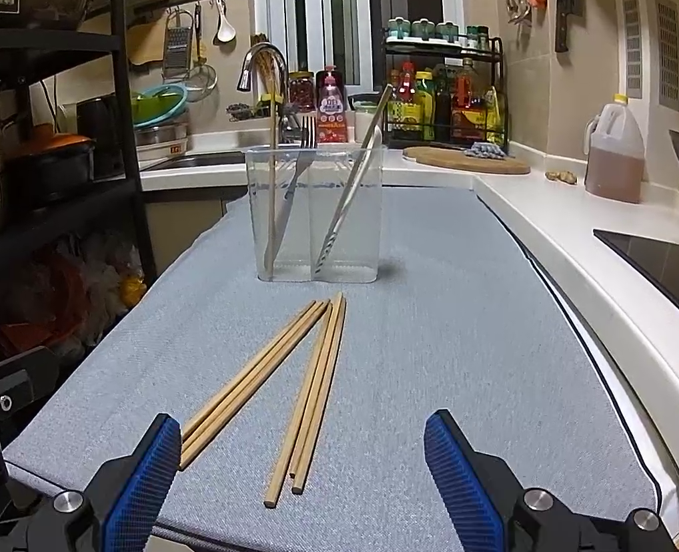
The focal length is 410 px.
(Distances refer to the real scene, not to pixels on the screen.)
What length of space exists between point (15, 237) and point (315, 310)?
0.549 metres

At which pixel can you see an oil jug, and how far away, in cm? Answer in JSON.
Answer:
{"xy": [615, 152], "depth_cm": 73.7}

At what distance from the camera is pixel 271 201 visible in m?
0.443

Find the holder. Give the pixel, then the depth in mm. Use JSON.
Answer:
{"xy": [315, 214], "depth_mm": 451}

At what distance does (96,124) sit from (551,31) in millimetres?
1229

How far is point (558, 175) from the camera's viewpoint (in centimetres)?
90.6

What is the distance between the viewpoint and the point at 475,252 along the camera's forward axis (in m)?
0.551

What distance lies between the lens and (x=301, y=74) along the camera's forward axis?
1355 mm

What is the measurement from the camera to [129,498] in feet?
0.228

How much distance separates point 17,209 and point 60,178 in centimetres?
12.3

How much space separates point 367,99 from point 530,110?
609mm

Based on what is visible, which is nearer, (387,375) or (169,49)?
(387,375)

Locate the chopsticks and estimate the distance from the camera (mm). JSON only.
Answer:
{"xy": [315, 393], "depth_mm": 293}

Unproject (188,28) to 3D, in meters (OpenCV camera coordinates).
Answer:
(-0.538, -0.957, 1.271)

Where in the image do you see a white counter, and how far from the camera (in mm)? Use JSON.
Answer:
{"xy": [586, 269], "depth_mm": 379}

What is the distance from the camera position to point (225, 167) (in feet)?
3.255

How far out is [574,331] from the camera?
0.372m

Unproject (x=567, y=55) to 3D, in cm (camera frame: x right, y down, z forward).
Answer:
(58.7, -57.1, 81.3)

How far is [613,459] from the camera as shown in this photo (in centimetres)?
21.8

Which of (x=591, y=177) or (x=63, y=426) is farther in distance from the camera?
(x=591, y=177)

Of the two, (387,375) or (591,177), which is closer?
(387,375)
